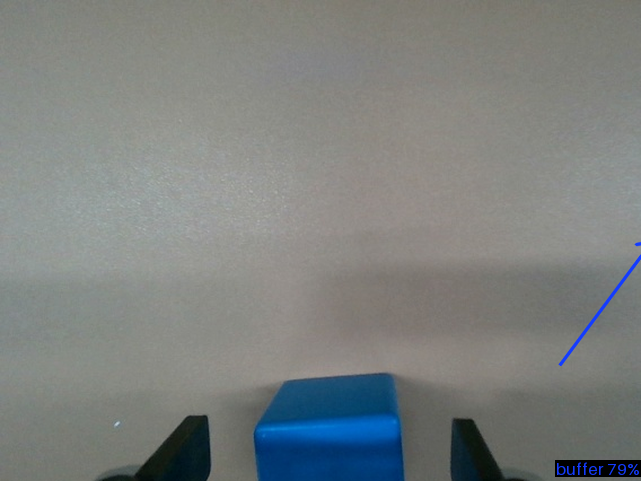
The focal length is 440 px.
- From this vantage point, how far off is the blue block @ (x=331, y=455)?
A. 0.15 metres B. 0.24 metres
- A. 0.15 metres
